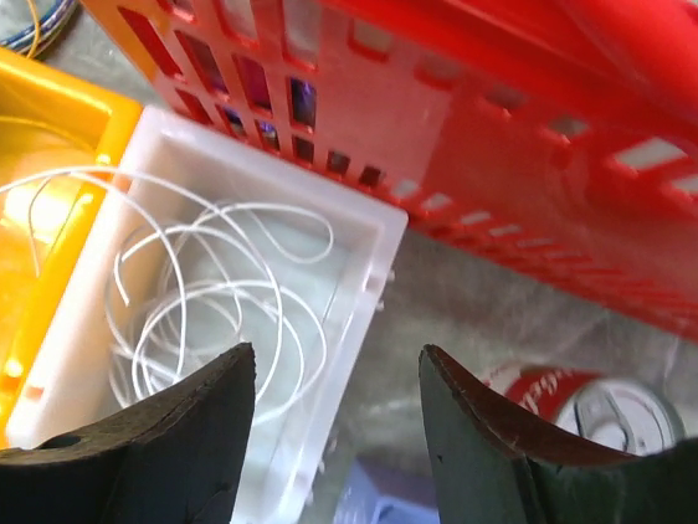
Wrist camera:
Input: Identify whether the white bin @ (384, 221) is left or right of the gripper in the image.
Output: right
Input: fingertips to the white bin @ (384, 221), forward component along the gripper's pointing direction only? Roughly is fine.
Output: 3in
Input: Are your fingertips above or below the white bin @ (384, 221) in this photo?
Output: below
